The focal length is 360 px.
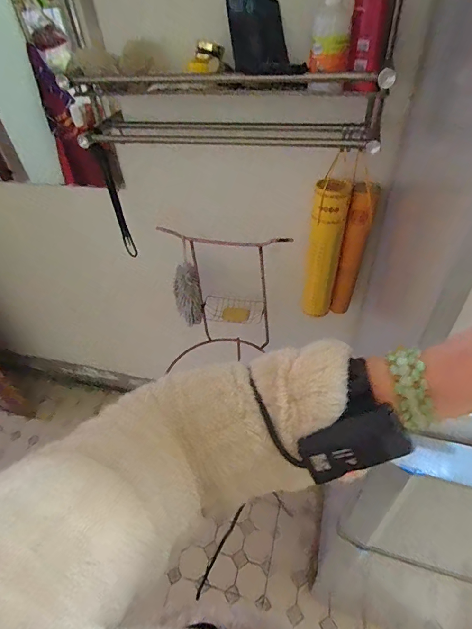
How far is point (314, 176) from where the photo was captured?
0.841 metres

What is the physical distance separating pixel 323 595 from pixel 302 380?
1.264 m

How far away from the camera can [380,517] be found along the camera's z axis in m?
1.218

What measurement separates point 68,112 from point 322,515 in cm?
264.2

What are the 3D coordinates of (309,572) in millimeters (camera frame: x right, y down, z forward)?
(246, 867, 1202)

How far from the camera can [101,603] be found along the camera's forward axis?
19.7 cm

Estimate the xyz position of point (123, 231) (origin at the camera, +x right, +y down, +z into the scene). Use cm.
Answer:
(-29.1, -21.5, 92.8)

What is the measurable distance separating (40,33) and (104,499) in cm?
280.6

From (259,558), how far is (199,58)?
145.6cm

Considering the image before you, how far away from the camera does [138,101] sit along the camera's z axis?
2.642ft

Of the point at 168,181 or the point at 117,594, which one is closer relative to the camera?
the point at 117,594

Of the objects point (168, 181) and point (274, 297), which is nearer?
point (168, 181)

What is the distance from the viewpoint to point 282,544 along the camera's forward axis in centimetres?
126.3

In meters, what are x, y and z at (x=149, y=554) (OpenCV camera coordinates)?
(-0.055, 0.153, 0.228)

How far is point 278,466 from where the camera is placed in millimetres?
1376

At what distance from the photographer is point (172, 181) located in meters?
0.856

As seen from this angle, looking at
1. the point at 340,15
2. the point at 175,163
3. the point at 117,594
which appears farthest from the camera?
the point at 175,163

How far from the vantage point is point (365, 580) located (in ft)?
3.850

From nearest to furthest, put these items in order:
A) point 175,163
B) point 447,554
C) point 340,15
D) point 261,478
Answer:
point 340,15
point 175,163
point 447,554
point 261,478

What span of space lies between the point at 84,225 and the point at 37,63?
193.6cm

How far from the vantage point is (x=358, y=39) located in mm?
535

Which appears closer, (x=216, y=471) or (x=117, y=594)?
(x=117, y=594)

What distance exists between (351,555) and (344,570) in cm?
5.2
